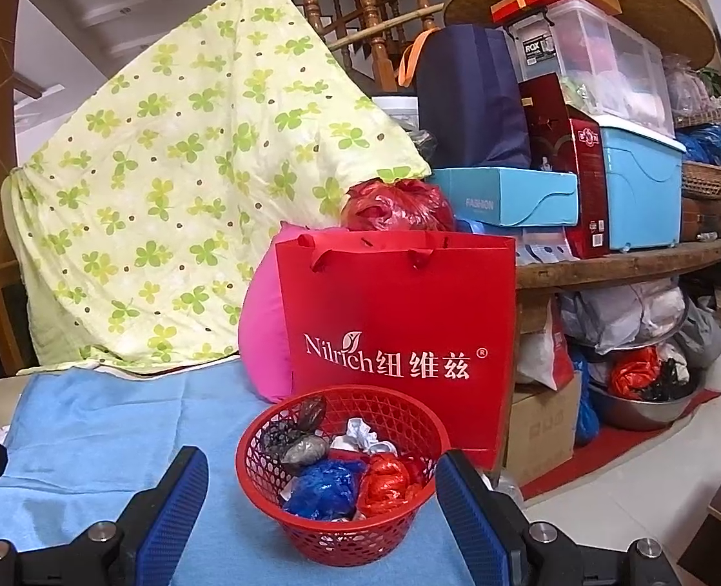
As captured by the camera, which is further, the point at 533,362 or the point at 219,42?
the point at 219,42

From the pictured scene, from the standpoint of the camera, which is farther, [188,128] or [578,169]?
[188,128]

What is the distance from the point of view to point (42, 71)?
2.458 m

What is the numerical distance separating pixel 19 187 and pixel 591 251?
1.876 meters

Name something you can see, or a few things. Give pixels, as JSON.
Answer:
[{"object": "basket", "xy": [343, 537]}]

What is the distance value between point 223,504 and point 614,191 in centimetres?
101.3

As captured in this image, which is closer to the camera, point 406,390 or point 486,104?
point 406,390

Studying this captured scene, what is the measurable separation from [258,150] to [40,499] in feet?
3.479

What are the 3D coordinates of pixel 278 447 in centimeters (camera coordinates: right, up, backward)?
(-10.1, -19.3, -46.1)

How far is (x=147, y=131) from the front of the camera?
122.7 cm

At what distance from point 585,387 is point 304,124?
1195mm

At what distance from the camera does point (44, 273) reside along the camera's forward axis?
41.79 inches

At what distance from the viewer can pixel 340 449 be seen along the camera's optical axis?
0.475 m

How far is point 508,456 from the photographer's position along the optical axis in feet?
3.252

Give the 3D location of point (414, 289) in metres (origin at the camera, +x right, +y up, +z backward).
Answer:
(0.070, 0.005, -0.504)

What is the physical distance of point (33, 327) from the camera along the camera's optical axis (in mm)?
1143

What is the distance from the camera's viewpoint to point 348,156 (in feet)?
3.070

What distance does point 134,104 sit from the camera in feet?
3.927
